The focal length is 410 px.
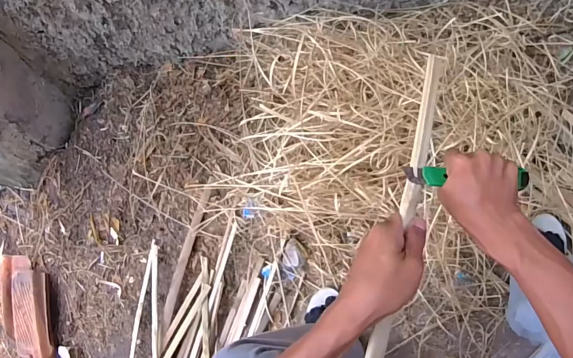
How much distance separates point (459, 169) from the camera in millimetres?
393

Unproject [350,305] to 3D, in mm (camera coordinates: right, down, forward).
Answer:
(52, 114, 345)

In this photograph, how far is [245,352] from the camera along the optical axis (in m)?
0.443

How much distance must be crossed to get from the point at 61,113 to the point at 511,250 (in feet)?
4.063

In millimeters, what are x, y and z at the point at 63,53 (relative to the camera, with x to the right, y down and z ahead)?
(-679, -321, 1027)

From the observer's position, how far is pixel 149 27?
0.973 meters

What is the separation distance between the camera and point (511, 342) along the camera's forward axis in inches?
28.69

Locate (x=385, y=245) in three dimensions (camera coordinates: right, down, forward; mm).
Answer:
(88, 63, 363)

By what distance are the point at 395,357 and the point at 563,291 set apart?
56.8 centimetres

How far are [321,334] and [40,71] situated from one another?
1.131 meters

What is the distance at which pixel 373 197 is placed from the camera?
0.783 m

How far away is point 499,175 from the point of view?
0.384 m

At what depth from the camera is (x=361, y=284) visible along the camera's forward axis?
0.351 metres

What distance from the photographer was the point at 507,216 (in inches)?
14.71

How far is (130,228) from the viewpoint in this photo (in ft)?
3.446
